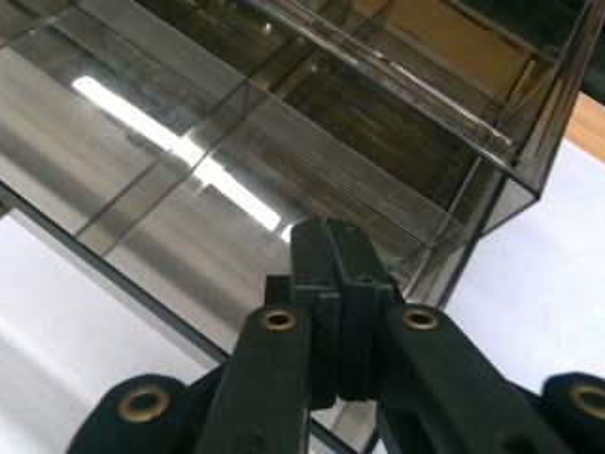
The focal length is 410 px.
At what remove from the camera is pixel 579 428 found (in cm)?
5.2

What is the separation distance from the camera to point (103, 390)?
14.8cm

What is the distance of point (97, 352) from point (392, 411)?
12.6cm

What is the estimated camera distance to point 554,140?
111mm

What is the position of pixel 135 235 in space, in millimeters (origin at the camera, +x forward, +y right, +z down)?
(179, -74, 4)

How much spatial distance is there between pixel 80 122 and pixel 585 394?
0.711ft

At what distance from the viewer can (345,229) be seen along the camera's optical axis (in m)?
0.10

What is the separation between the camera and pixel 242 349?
6.3cm

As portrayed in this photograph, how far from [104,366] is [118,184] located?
0.08 meters

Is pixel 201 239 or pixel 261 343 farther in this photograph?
pixel 201 239

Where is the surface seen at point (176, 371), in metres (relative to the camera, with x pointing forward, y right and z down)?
(0.158, -0.049, 0.056)

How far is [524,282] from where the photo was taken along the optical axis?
219 millimetres

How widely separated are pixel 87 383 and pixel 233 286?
66mm

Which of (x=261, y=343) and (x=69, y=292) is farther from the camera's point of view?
(x=69, y=292)

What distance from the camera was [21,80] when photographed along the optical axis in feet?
0.66

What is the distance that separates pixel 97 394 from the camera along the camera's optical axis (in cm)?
14.7

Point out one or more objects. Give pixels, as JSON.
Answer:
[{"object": "smoky clear plastic compartment box", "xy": [248, 122]}]
